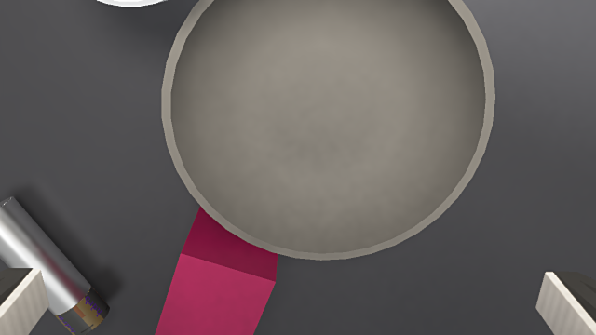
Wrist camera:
| move to the bowl at [327, 118] in tool frame | 12 millimetres right / 2 millimetres up / 99 millimetres forward. |
| TCP lateral offset to the battery at [55, 268] | 100 millimetres left. |
| the block at [217, 283] left or right of hand | Left. |
| the point at [539, 46] side relative to gripper (left/right) | Right. |
| lens-to-block at [217, 283] distance | 157 millimetres. |
